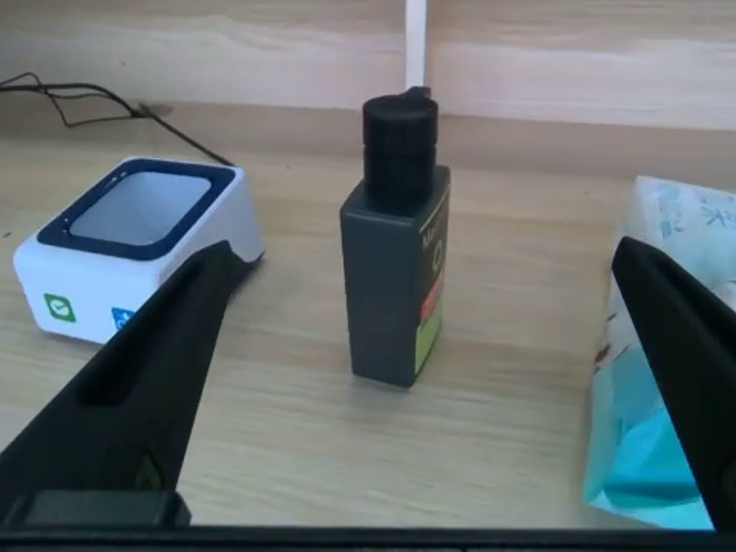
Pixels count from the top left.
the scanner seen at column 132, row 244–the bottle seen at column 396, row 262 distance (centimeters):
15
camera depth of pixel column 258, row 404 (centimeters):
26
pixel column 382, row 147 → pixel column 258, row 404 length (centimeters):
15
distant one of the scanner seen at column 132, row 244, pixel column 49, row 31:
pixel column 49, row 31
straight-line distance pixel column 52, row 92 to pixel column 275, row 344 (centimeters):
58
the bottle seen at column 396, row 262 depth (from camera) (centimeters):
21
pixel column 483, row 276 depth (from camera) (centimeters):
33
